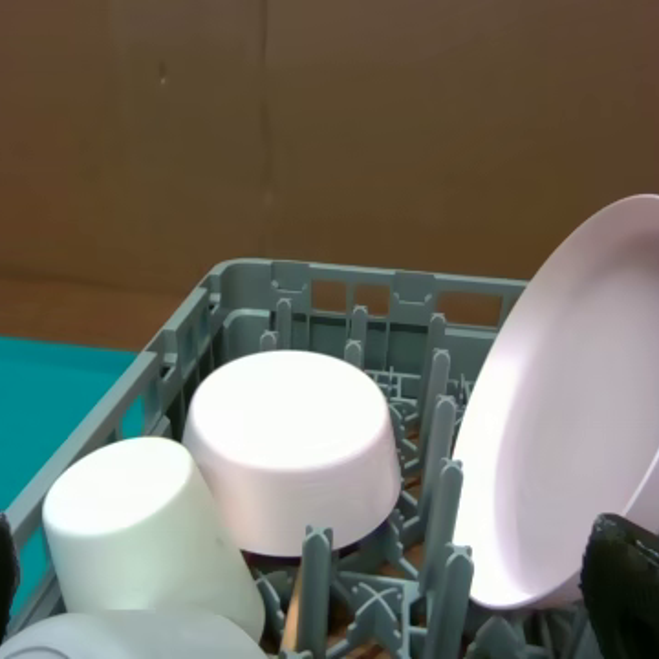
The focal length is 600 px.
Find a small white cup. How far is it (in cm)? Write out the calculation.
Pixel: (145, 555)
Edge pixels: (63, 591), (222, 525)
Span in pixels = sqrt((222 - 63)**2 + (591 - 525)**2) = 172 px
Physical span ~ 6.0 cm
Depth = focal length * physical span / span in pixels = 600 * 6.0 / 172 = 20.9 cm
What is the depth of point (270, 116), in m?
0.57
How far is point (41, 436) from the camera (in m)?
0.42
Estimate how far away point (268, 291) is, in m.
0.47
